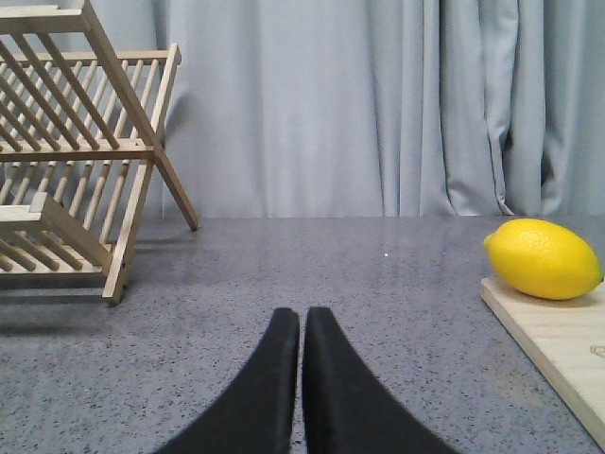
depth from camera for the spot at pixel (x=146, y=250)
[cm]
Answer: Approx. 62.6 centimetres.
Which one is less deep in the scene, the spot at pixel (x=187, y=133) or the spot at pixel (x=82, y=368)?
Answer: The spot at pixel (x=82, y=368).
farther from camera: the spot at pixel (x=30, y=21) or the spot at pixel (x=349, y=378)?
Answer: The spot at pixel (x=30, y=21).
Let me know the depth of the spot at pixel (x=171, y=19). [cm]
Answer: Approx. 72.7 centimetres.
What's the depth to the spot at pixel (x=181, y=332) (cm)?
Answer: Approx. 39.6 centimetres.
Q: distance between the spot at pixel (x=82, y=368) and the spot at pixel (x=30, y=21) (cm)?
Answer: Approx. 27.2 centimetres.
